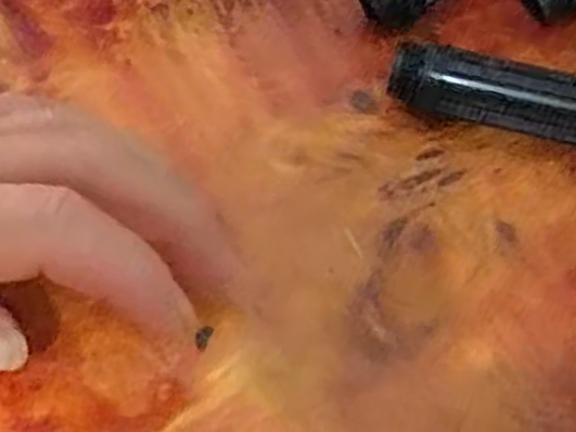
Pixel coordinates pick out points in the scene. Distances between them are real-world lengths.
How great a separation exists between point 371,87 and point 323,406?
11.9 centimetres

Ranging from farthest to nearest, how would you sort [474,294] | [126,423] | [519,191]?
1. [519,191]
2. [474,294]
3. [126,423]

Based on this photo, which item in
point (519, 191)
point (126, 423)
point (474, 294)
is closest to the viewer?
point (126, 423)

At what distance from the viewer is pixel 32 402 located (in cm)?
21.6

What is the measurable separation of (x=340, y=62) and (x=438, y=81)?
4.0 centimetres

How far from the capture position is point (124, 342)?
22.9 cm

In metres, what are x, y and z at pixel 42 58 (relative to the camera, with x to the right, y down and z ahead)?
(-0.087, -0.056, 0.292)

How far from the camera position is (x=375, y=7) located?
0.973 feet

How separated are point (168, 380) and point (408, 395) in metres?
0.065

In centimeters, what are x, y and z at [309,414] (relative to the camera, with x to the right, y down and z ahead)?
(0.6, 5.3, 22.1)

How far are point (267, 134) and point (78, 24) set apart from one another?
0.085 metres

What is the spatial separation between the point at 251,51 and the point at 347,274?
99 millimetres

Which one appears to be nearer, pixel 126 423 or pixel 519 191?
pixel 126 423

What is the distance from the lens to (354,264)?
0.249 metres

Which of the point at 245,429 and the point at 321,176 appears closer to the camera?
the point at 245,429

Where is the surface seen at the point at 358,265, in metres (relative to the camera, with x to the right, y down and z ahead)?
(0.021, 0.015, 0.248)

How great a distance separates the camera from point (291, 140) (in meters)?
0.276

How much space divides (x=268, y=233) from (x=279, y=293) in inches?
0.83

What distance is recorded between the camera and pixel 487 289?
0.807ft

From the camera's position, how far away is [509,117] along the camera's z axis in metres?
0.278

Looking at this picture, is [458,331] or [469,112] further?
[469,112]

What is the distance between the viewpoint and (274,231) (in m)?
0.255

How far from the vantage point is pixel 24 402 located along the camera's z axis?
21.6cm
